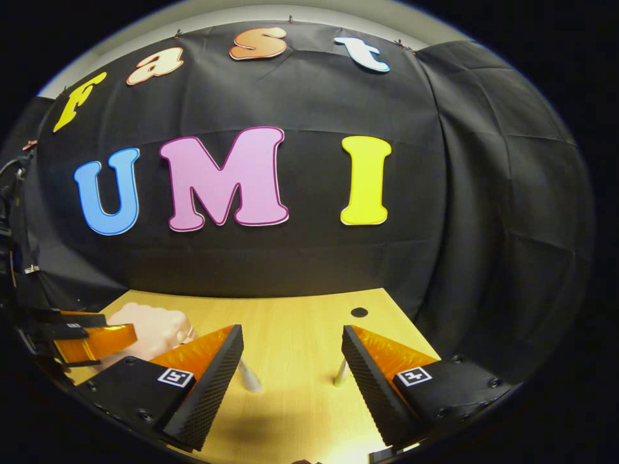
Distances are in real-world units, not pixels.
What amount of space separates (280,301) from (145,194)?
606mm

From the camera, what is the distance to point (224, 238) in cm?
57.3

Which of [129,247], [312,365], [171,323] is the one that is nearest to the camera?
[171,323]

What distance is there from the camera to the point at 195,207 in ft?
1.708

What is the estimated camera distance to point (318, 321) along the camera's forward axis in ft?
1.874

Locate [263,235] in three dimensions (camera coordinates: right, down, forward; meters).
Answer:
(-0.133, 0.012, 0.590)

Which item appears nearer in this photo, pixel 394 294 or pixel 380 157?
pixel 380 157

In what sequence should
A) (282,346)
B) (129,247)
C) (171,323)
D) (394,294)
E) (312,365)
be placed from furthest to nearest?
1. (394,294)
2. (129,247)
3. (282,346)
4. (312,365)
5. (171,323)

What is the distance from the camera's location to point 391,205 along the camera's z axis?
64.4 centimetres

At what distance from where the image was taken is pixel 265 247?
60.5 centimetres

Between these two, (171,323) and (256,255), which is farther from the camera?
(256,255)

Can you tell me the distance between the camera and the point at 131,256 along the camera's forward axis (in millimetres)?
530

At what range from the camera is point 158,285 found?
0.619 m

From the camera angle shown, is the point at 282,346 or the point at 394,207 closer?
the point at 282,346

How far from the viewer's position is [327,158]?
56.3 centimetres

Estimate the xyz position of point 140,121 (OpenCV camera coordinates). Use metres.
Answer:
(-0.511, -0.409, 0.394)

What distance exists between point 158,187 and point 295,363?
0.658 m

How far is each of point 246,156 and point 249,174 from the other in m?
0.061

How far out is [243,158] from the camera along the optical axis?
1.674 ft

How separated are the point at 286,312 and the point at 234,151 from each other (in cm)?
57.4

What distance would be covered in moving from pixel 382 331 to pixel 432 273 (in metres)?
0.433

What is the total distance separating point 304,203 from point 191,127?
42.6 cm

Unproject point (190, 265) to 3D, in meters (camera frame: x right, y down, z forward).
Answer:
(-0.386, 0.122, 0.588)
